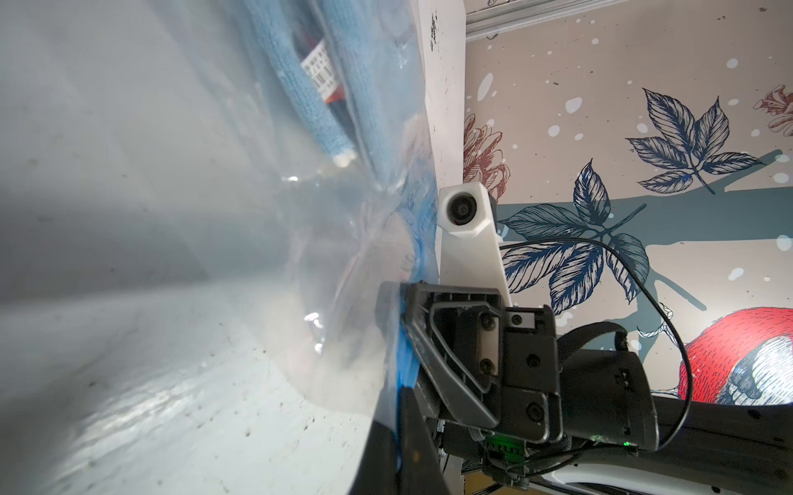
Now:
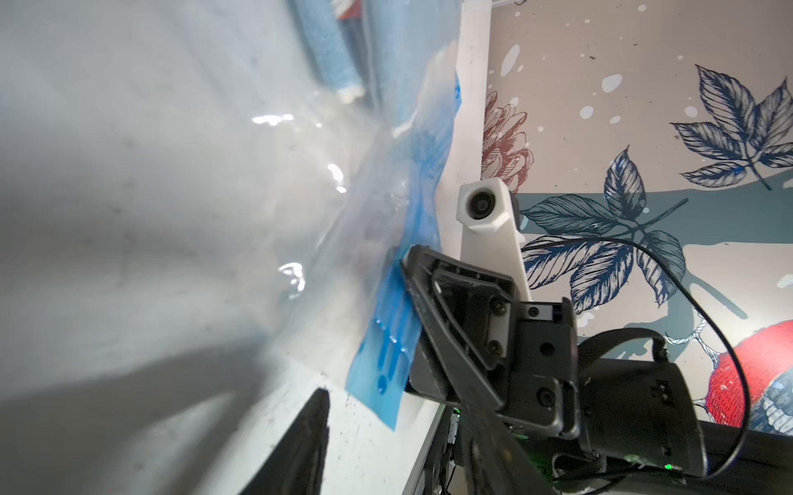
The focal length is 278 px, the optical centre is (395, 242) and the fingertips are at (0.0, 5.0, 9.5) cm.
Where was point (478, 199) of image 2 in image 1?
[458, 204]
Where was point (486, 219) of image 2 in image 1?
[467, 225]
